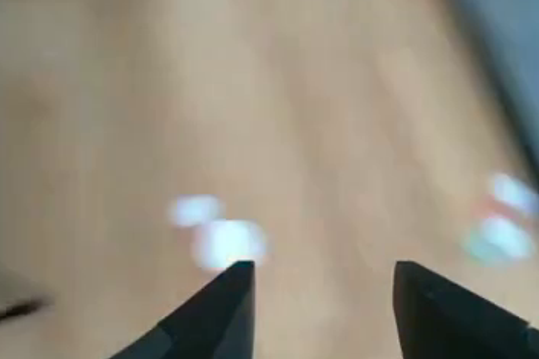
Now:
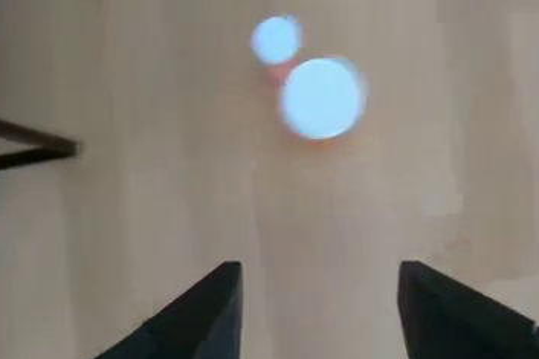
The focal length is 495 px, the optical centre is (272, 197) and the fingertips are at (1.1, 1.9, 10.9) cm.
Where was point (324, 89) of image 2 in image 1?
[227, 241]
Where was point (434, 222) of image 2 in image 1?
[320, 325]
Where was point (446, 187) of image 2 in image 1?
[324, 299]
